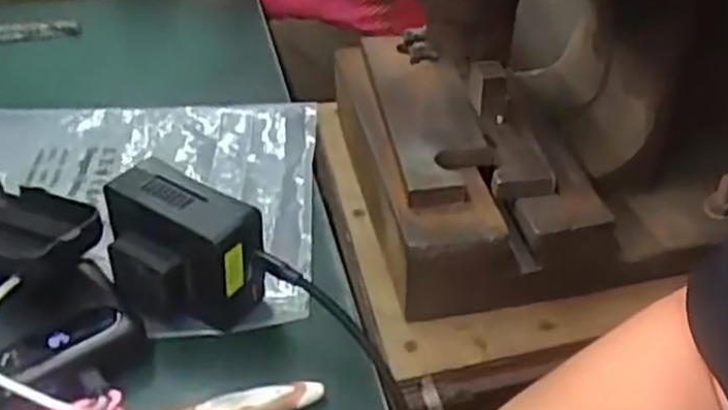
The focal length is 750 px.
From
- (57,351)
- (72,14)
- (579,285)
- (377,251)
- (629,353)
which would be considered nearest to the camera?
(629,353)

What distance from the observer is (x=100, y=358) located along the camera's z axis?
40.5cm

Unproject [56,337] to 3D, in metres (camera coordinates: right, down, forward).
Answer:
(-0.149, 0.066, 0.408)

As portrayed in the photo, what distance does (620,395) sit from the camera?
305 mm

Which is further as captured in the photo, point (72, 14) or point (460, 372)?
point (72, 14)

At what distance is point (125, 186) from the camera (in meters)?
0.418

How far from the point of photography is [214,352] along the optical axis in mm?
435

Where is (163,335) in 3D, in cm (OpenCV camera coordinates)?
(-10.7, 7.2, 44.2)

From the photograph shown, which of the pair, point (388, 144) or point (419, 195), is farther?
point (388, 144)

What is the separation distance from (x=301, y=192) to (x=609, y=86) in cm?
22.3

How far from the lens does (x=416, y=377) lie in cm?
41.8

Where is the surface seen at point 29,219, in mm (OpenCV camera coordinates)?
(-185, 8, 467)

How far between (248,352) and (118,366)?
0.210ft

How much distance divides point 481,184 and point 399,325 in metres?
0.100

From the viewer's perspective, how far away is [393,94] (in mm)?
514

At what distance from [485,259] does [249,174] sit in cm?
20.3

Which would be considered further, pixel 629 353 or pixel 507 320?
pixel 507 320

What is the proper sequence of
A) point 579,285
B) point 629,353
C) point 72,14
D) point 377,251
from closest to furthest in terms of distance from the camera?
point 629,353
point 579,285
point 377,251
point 72,14

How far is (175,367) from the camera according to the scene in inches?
17.04

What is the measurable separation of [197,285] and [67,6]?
48.4 centimetres

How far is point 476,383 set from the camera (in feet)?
1.389

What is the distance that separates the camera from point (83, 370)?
0.401m

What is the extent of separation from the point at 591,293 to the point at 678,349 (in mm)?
146
